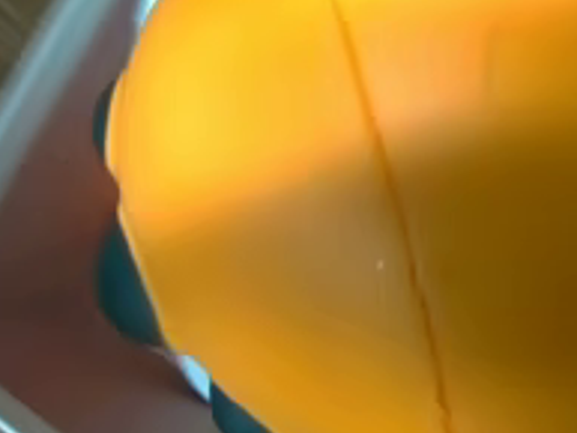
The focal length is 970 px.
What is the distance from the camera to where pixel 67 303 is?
1.077ft

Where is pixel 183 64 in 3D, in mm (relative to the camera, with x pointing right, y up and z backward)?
(-8, 13, -84)

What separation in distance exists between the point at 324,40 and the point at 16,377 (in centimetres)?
22.2

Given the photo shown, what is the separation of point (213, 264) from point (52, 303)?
0.822ft

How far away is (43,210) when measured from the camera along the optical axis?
0.949 feet

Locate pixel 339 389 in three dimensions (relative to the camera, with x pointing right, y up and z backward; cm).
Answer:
(0.4, -1.3, -7.5)

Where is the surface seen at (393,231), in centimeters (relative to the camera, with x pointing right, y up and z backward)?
(0.8, -0.1, -7.2)

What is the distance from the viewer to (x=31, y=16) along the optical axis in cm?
37.2

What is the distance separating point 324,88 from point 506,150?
1.5cm

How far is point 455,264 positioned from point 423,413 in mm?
11

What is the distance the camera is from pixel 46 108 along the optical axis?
10.42 inches

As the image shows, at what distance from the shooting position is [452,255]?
0.070 meters

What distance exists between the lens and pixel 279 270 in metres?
0.077

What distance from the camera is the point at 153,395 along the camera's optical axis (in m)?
0.320

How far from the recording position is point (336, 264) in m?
0.074

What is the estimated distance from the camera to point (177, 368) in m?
0.355
